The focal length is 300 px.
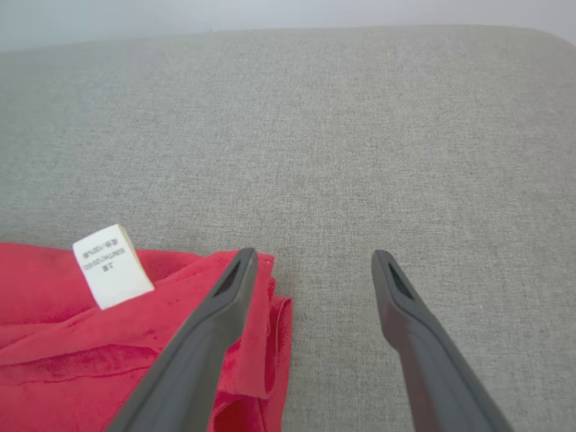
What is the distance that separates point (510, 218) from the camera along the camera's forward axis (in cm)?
16.9

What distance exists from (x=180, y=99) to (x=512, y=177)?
0.873 ft

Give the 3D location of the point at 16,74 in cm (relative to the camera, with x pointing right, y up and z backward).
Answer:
(-31.6, 16.4, -37.5)

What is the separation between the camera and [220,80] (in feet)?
0.915

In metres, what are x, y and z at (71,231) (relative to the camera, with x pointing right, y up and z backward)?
(-0.146, -0.011, -0.212)

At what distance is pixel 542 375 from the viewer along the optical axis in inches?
4.93

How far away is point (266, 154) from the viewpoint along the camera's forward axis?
0.720 ft

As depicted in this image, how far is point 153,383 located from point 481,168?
21.5 centimetres

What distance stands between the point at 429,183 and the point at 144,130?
0.730 feet

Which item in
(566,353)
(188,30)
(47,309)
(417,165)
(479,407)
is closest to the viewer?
(479,407)

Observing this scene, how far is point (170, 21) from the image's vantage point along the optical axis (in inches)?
20.88

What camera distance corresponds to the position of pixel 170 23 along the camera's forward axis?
53.4 centimetres

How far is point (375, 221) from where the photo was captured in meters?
0.180

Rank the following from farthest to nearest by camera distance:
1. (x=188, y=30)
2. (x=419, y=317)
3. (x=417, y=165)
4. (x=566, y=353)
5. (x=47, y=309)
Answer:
(x=188, y=30), (x=417, y=165), (x=47, y=309), (x=566, y=353), (x=419, y=317)

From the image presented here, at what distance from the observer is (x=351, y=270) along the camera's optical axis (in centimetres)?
16.7

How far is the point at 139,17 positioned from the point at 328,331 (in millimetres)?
606

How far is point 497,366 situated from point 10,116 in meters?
0.448

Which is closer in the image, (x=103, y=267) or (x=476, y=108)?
(x=103, y=267)

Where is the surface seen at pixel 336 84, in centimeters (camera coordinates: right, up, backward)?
(4.1, 10.9, -25.2)

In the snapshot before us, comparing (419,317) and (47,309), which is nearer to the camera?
(419,317)

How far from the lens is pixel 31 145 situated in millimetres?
273

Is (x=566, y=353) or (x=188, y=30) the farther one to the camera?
(x=188, y=30)

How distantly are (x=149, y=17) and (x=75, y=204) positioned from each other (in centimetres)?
45.1
